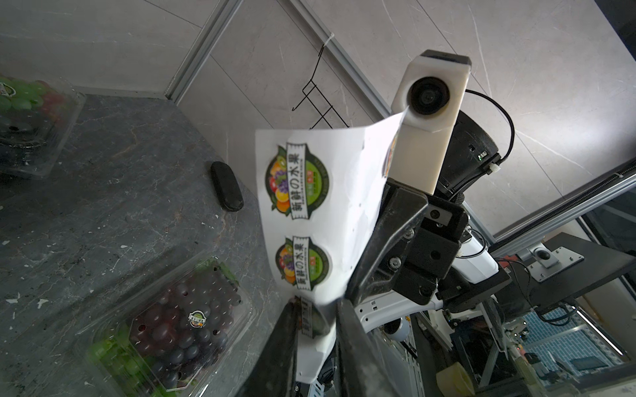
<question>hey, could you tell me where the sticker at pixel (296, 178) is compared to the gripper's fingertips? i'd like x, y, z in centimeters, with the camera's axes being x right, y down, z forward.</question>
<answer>[-0.6, -5.4, -2.7]</answer>
